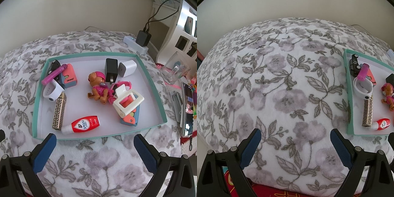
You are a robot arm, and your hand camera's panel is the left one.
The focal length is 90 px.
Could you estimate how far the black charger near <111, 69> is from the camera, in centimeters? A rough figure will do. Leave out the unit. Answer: 21
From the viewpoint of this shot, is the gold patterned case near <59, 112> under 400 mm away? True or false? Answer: True
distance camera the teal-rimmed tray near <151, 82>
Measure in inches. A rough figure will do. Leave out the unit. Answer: 9
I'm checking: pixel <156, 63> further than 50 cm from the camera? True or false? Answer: False
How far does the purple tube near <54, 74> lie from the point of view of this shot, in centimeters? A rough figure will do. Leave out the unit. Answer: 20
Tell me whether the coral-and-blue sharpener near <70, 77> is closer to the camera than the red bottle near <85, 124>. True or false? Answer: False
